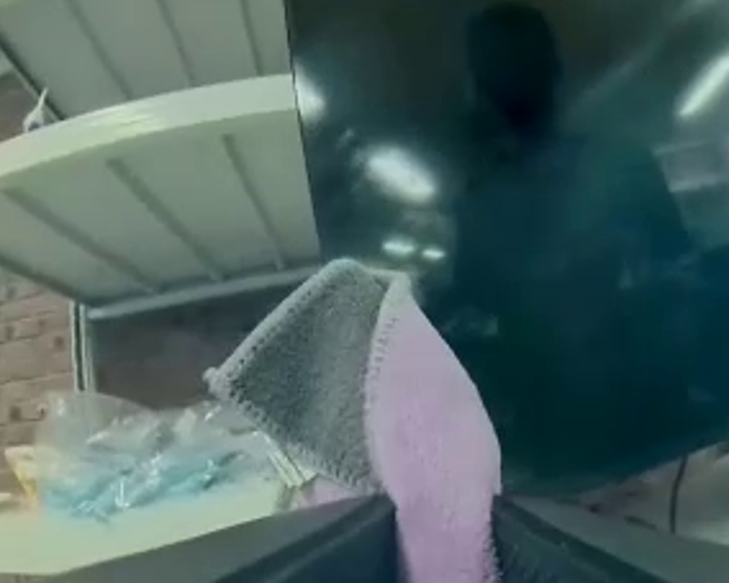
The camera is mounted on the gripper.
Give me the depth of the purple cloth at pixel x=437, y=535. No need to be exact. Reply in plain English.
Estimated at 4 inches.
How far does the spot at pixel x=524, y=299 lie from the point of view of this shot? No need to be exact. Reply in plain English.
Its depth is about 10 inches.
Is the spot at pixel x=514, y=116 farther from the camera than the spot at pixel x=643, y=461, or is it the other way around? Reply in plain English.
The more distant is the spot at pixel x=514, y=116.
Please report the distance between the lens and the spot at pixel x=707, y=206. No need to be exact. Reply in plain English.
Approximately 10 inches.
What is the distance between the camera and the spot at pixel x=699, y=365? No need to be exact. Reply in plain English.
It's about 9 inches away.
